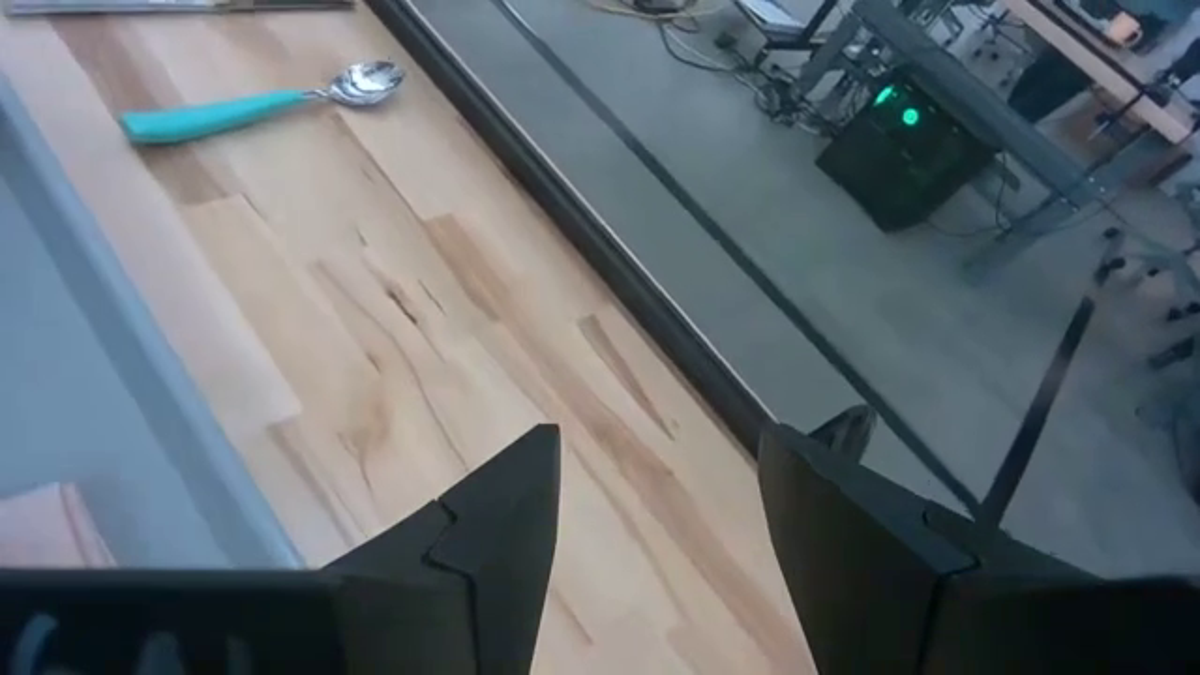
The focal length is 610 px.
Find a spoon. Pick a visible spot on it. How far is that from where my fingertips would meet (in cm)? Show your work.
Where the fingertips would meet: pixel (660, 446), depth: about 10.9 cm
Spoon: pixel (360, 87), depth: about 45.0 cm
Forward = object depth - fingertip depth = 45.0 - 10.9 = 34.1 cm
Right of the fingertips: about -18.9 cm
Down from the fingertips: about -20.8 cm
Total distance = sqrt(forward^2 + right^2 + down^2) = sqrt(34.1^2 + (-18.9)^2 + (-20.8)^2) = 44.2 cm
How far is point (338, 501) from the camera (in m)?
0.300
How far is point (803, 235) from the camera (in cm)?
234.1
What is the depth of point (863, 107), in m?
2.515
